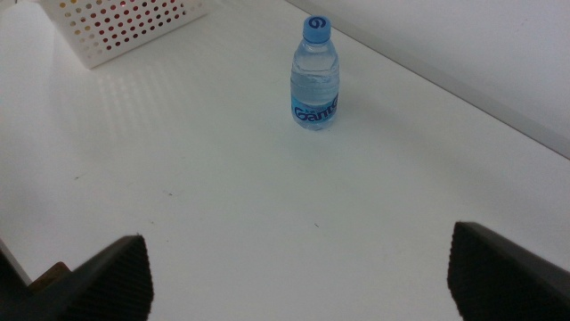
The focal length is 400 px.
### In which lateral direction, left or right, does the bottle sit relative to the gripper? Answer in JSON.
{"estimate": "right"}

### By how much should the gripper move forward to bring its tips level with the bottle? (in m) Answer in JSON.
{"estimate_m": 0.410}

